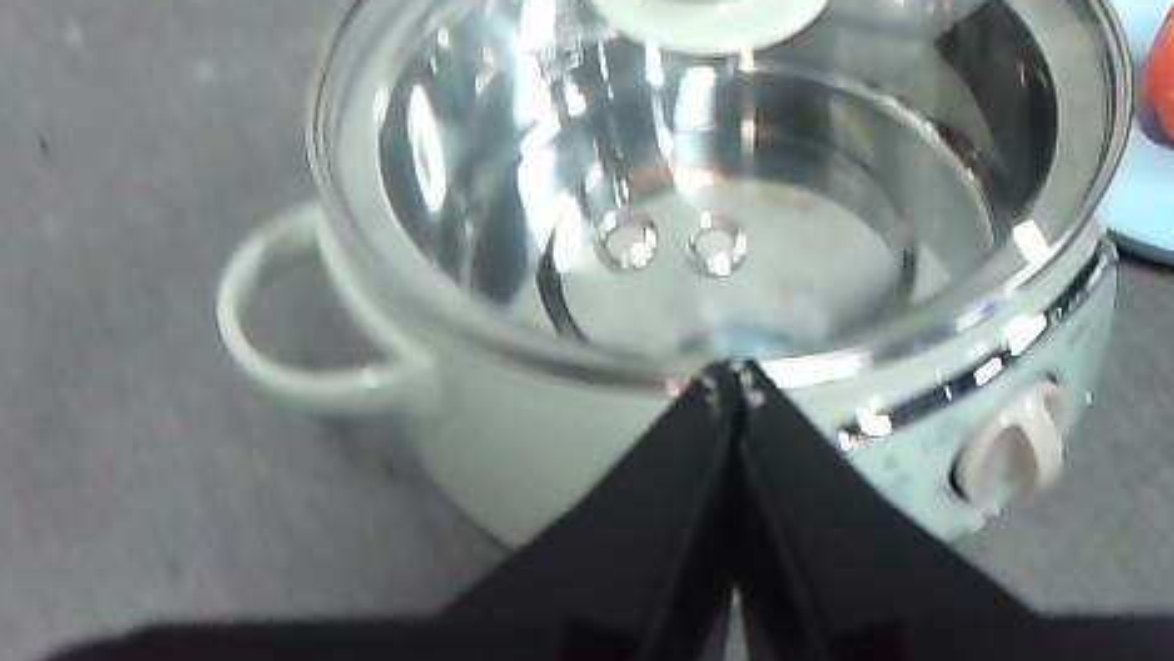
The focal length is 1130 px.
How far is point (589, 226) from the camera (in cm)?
41.4
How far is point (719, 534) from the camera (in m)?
0.110
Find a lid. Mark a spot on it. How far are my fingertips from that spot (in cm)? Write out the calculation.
Where the fingertips would meet: pixel (731, 398), depth: about 13.3 cm
Lid: pixel (659, 204), depth: about 42.5 cm
Ahead = object depth - fingertip depth = 42.5 - 13.3 = 29.2 cm
Right of the fingertips: about -2.7 cm
Down from the fingertips: about -1.4 cm
Total distance = sqrt(ahead^2 + right^2 + down^2) = sqrt(29.2^2 + (-2.7)^2 + (-1.4)^2) = 29.4 cm
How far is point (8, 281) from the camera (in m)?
0.478
